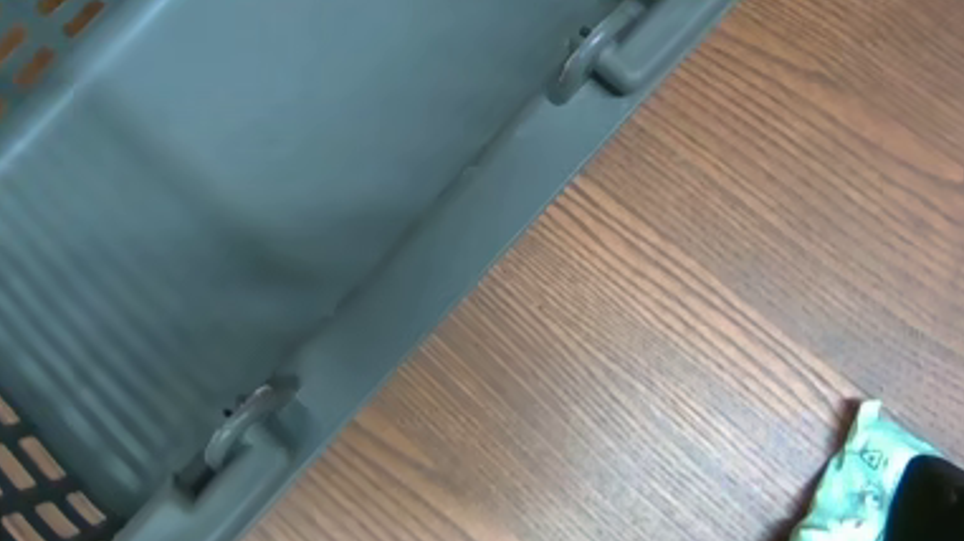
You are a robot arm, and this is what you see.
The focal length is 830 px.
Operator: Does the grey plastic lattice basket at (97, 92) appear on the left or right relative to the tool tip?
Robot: Should be left.
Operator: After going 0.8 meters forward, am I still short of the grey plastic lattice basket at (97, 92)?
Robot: No
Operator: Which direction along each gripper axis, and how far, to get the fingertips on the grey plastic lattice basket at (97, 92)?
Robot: It's 0.166 meters to the left, 0.063 meters down and 0.359 meters forward.
